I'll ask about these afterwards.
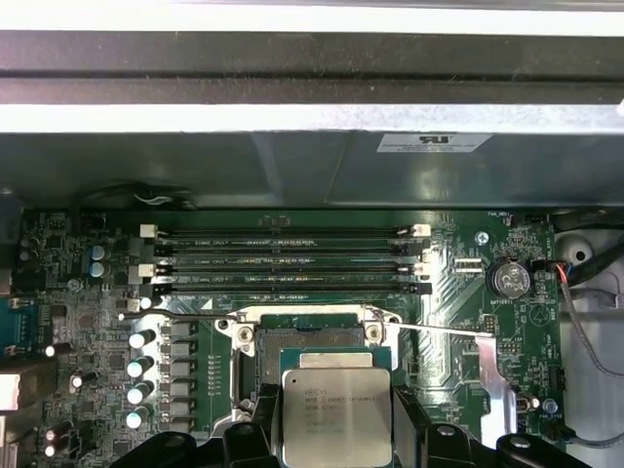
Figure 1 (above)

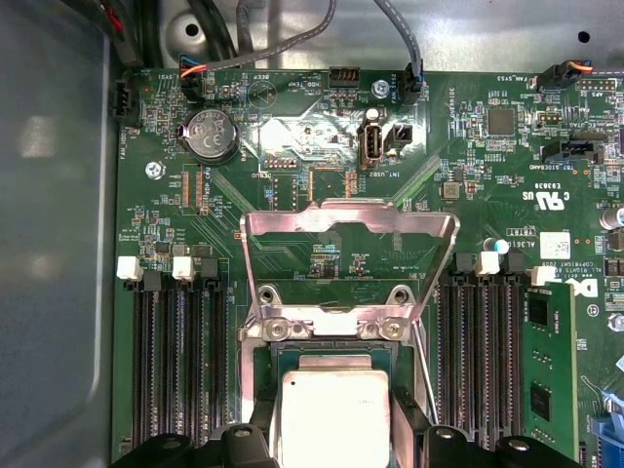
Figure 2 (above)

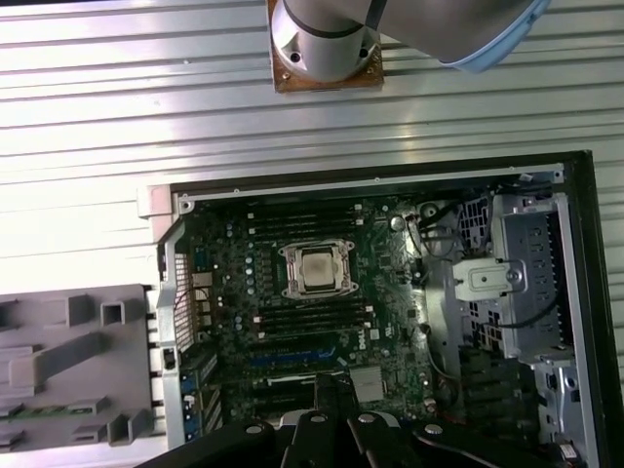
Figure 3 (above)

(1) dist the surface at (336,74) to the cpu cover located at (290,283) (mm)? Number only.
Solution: 296
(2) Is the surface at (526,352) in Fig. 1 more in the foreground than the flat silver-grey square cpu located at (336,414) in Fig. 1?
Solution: No.
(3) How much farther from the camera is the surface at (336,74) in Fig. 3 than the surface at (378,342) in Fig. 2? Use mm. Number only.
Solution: 380
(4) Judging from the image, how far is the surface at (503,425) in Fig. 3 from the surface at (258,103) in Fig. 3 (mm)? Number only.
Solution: 526
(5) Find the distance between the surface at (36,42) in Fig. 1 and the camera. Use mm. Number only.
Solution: 68
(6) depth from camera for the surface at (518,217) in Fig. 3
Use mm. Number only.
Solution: 456
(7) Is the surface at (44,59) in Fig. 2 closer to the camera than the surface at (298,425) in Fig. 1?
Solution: Yes.
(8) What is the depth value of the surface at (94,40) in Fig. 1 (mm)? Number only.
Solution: 69
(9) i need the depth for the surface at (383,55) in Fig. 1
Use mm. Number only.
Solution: 70
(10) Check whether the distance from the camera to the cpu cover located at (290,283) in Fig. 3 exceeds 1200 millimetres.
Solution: No.
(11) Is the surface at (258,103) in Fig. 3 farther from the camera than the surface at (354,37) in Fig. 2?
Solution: Yes.
